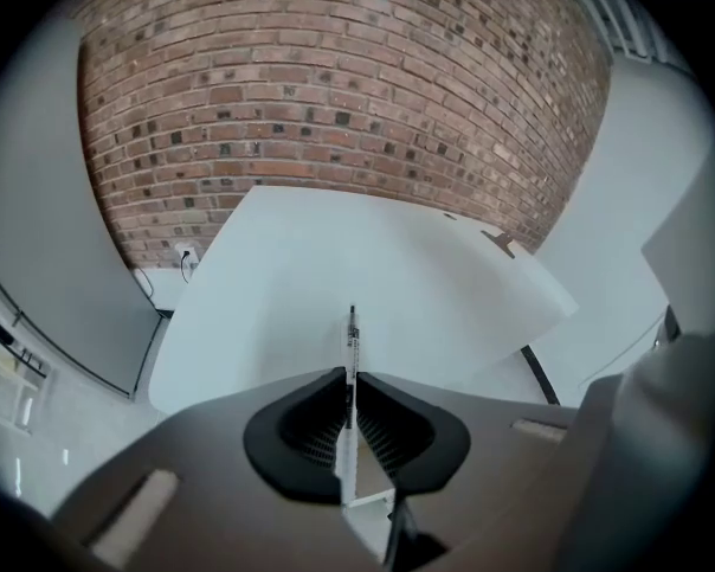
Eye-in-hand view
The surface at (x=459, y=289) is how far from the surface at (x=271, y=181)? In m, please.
Approx. 0.634 m
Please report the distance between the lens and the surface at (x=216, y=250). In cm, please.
Approx. 23.9 cm
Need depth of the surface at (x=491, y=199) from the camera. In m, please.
Approx. 0.738 m
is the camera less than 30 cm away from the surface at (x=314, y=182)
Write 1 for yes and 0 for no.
0
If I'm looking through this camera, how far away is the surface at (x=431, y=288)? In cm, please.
Approx. 30.1 cm
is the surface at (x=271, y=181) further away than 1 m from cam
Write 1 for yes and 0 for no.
0
